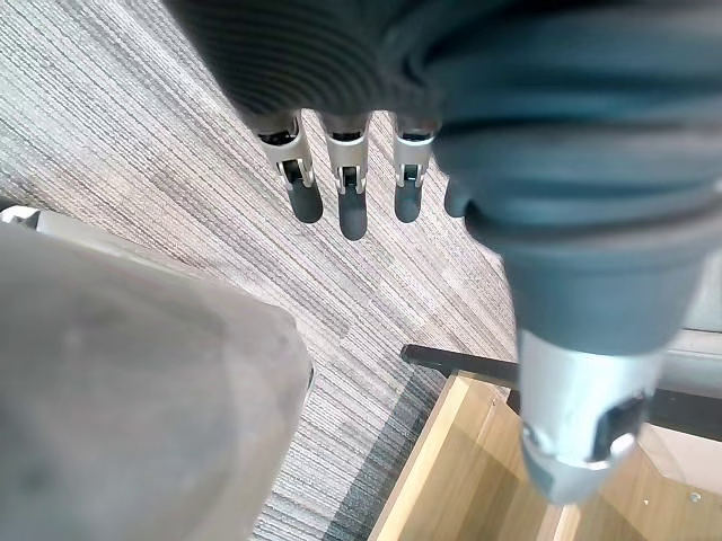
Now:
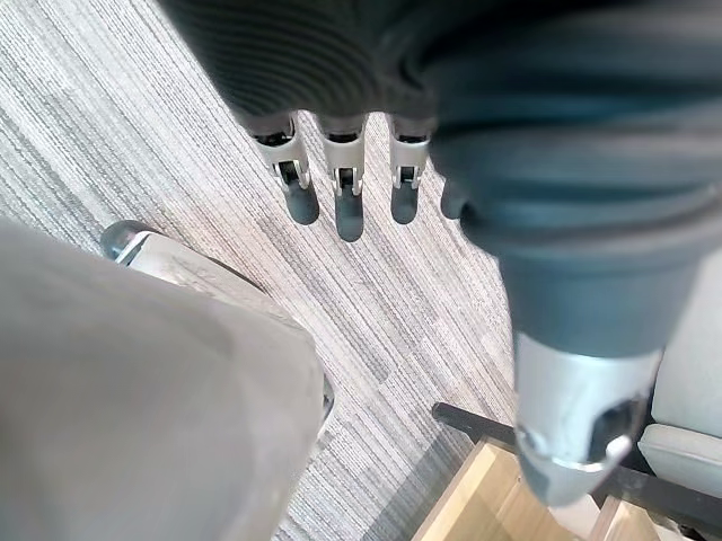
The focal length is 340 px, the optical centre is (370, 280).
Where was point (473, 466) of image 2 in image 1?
[448, 398]
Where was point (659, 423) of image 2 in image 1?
hidden
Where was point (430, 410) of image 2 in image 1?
[399, 354]
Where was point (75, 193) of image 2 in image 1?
out of view
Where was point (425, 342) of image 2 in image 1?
[384, 286]
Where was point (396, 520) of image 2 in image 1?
[381, 464]
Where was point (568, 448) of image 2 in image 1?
on the gripper
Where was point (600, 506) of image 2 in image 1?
hidden
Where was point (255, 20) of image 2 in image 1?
on the gripper
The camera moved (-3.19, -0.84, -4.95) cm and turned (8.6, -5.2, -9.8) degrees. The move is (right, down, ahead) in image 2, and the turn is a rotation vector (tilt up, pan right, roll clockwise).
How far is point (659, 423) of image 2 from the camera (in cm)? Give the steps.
Match in image 1: hidden, so can't triangulate
Depth by eye ≈ 59.8 cm
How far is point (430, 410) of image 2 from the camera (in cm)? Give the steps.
Match in image 1: (399, 354)
Lens distortion: small
With the camera's turn undone = (399, 354) rotated by (-8.6, 5.2, 9.8) degrees = (414, 417)
Shift in x = 414 − 430 = -16 px
Pixels from centre = 414 − 370 = 44 px
Depth = (focal length × move right − pixels from centre × move ahead) / shift = (340 × (-3.19) − 44 × (-4.95)) / (-16) = (-1084.6 − (-217.8)) / (-16) = -866.8 / (-16) = 54.2 cm
